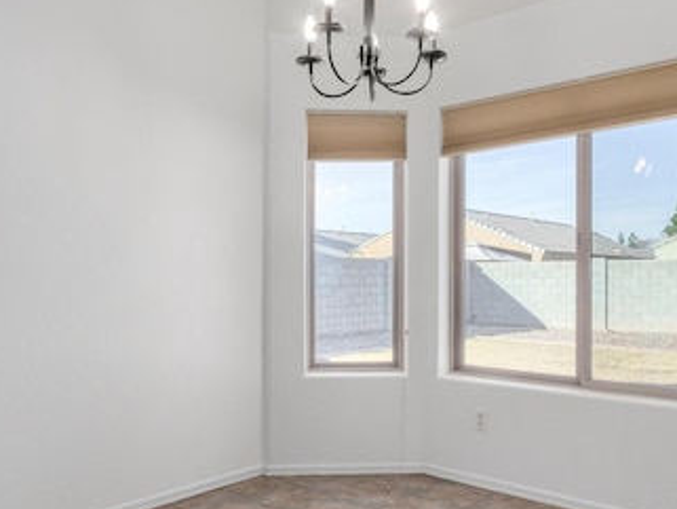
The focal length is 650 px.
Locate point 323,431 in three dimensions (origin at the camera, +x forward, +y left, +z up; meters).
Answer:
(3.98, 0.09, -1.11)

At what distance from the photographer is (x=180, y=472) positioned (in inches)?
140

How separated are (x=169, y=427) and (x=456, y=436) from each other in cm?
168

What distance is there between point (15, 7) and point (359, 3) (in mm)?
1753

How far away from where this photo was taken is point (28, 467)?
294 cm

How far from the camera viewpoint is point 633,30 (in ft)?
10.8

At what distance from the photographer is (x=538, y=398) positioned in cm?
354

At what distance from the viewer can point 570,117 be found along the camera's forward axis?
3.55m

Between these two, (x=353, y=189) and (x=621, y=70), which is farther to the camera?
(x=353, y=189)

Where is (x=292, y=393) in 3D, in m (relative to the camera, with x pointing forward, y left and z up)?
(3.99, 0.29, -0.87)

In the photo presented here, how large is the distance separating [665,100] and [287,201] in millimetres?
2131

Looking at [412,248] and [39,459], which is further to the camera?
[412,248]

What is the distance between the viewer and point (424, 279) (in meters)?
3.97

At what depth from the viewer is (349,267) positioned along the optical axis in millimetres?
4173

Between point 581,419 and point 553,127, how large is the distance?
1584 mm

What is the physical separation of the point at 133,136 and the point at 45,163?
0.51 m

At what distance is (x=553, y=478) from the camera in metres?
3.45

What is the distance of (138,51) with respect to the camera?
3.43 metres

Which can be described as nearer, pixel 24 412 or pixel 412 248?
pixel 24 412

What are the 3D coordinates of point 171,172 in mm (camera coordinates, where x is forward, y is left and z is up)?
(3575, 909, 442)

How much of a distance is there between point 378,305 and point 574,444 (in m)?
1.44
